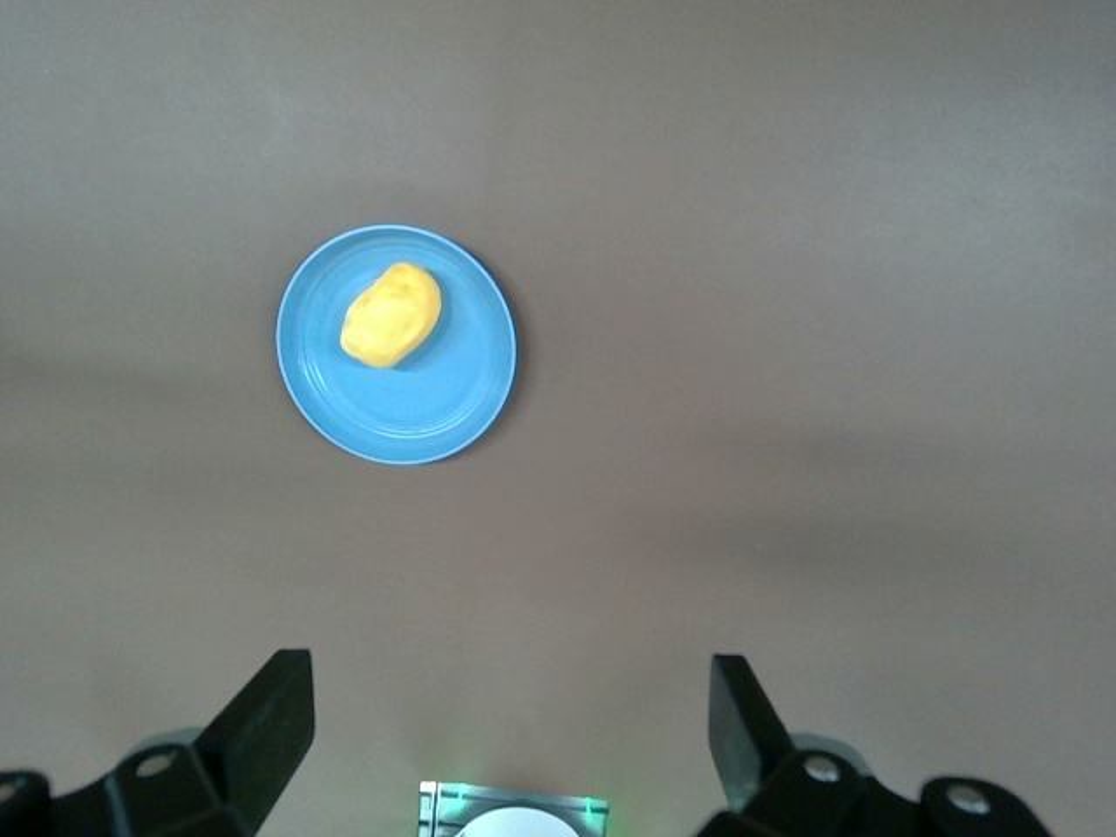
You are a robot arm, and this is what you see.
Would a photo of the yellow potato taken from the same distance as one of the light-blue plate near [415, 410] show it larger?
=> No.
If your backpack had only a little room left, which would be harder to squeeze in: the light-blue plate near [415, 410] or the yellow potato?
=> The light-blue plate.
If the yellow potato were pushed a little toward the right edge of the frame, would it get farther from the centre?
=> No.
